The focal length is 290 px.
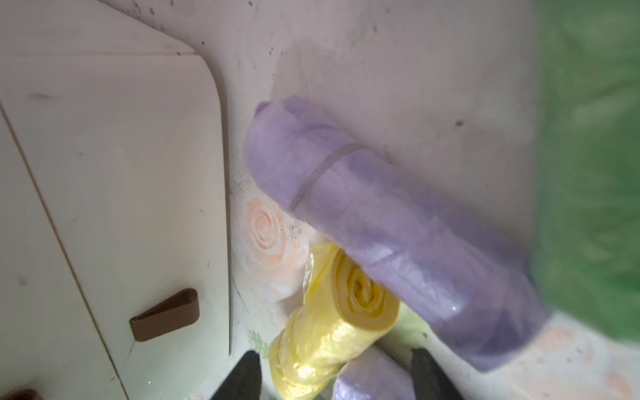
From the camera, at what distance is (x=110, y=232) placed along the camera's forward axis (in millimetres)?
136

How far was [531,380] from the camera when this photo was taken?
0.327 feet

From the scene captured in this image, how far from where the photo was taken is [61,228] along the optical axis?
12.1cm

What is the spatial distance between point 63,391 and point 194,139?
131 millimetres

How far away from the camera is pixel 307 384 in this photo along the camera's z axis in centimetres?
14.7

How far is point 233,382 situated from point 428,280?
0.059 m

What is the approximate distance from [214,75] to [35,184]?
0.091 metres

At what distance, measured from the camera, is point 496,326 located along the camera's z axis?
7.3cm

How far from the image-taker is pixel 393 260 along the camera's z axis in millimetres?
86

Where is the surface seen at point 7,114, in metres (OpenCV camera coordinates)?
(-0.101, -0.026, 0.098)

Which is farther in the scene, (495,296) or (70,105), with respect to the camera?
(70,105)

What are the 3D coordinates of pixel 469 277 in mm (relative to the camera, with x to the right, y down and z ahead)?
(41, 20, 76)

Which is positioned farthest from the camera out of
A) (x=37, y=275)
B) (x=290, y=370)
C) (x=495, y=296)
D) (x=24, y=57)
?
(x=290, y=370)

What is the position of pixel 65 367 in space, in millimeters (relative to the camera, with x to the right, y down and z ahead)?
(-120, 74, 144)

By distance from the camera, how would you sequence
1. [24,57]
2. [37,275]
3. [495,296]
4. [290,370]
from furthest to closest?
[290,370] > [37,275] > [24,57] > [495,296]

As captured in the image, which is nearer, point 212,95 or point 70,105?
point 70,105

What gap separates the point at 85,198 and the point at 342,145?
10.9cm

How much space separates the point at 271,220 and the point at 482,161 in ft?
0.386

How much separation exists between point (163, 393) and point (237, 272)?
91 mm

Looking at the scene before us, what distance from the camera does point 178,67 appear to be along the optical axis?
0.136 m

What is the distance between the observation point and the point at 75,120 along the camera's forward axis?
0.367 feet

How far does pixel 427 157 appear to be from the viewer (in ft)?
0.323

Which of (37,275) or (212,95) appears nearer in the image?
(37,275)
